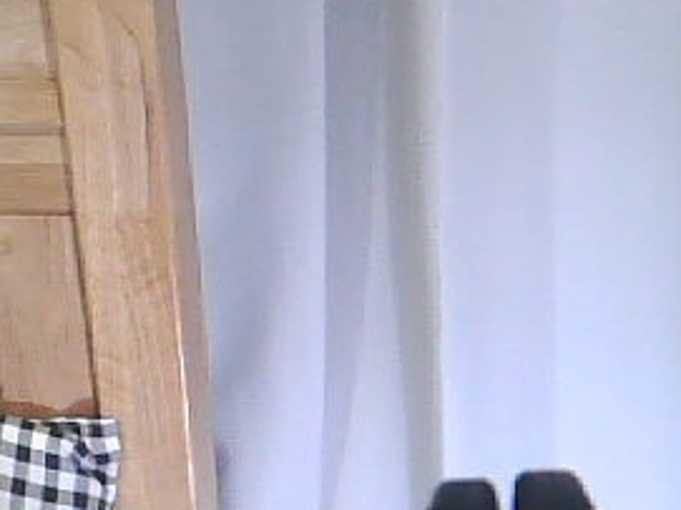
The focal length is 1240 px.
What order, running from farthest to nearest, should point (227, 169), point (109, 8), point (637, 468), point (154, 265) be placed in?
point (637, 468) → point (227, 169) → point (154, 265) → point (109, 8)

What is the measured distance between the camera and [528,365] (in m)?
0.978

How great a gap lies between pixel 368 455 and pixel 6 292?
0.964 ft

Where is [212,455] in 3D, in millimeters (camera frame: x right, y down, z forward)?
(-91, 146, 921)

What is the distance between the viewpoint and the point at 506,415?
3.263ft

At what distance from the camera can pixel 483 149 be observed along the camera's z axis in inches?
33.24

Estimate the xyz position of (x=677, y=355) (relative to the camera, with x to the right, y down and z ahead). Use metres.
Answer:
(0.268, 0.081, 0.970)

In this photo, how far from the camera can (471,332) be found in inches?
34.53

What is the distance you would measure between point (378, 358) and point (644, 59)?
0.976 feet

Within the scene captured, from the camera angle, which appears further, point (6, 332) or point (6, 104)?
point (6, 332)

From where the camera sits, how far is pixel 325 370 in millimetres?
960

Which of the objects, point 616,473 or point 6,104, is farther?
point 616,473

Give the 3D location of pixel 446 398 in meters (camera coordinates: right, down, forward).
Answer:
(0.075, 0.102, 0.880)

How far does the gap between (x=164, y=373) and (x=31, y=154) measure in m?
0.164

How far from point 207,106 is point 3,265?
0.597 ft

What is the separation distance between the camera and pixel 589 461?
3.318 feet

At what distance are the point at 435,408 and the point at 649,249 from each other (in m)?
0.210

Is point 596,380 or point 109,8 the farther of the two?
point 596,380

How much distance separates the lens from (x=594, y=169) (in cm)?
91.8

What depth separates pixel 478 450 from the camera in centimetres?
100.0

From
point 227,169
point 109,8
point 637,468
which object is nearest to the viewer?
point 109,8

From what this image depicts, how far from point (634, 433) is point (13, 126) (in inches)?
20.84

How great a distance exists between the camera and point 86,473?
85.9 cm
